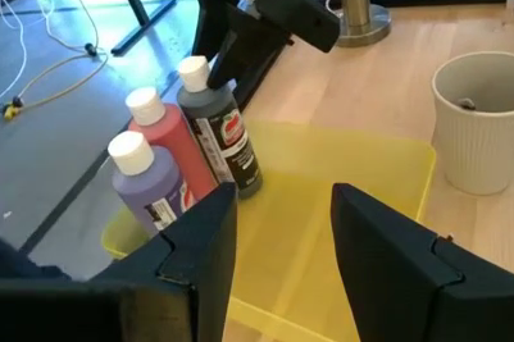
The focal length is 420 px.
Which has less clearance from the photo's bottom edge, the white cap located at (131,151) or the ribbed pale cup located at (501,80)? The white cap
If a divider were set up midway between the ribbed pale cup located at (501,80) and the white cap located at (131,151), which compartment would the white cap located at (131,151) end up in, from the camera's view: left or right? Left
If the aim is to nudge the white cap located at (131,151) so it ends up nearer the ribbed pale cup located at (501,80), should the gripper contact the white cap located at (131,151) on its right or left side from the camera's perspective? Left
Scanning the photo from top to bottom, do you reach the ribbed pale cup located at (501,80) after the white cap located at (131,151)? No
